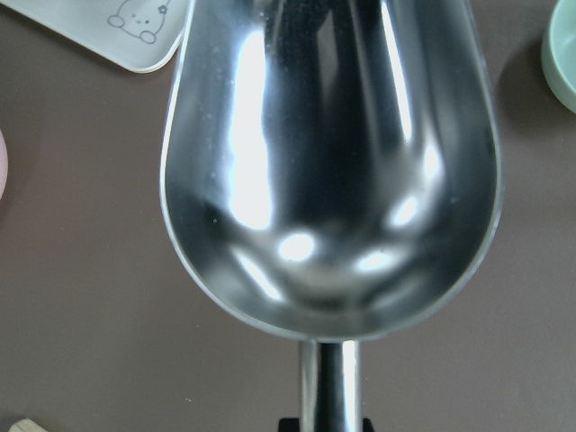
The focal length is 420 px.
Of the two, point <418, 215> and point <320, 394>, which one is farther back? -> point <418, 215>
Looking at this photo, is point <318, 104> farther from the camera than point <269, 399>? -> no
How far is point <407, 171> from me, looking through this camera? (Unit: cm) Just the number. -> 14
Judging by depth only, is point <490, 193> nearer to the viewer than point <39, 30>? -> yes
